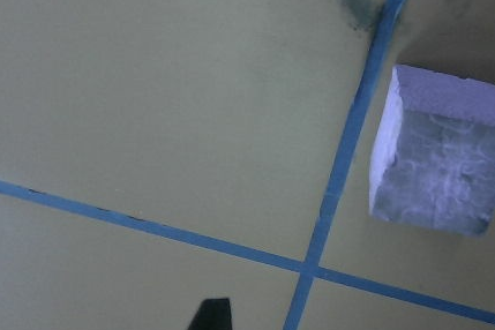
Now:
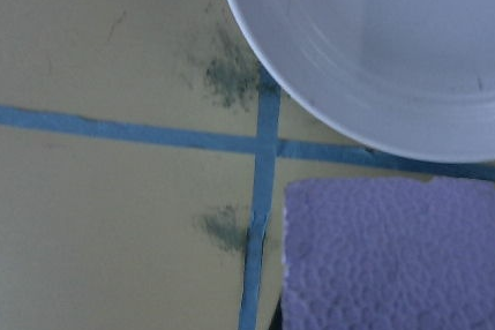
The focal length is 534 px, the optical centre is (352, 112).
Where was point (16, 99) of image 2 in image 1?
out of view
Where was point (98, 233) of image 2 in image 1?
out of view
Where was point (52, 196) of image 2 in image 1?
out of view
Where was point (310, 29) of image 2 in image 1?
out of view
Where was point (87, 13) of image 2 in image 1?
out of view
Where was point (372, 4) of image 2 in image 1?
out of view
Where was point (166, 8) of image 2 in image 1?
out of view
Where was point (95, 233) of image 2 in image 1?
out of view
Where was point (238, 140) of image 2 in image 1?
out of view
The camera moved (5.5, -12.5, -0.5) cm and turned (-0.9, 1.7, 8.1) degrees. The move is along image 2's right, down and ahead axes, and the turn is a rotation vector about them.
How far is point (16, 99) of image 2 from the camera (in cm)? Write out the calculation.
Match in image 1: out of view, so can't triangulate
Depth ≈ 25.1 cm
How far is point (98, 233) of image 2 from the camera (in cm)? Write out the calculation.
Match in image 1: out of view, so can't triangulate
Depth ≈ 28.9 cm
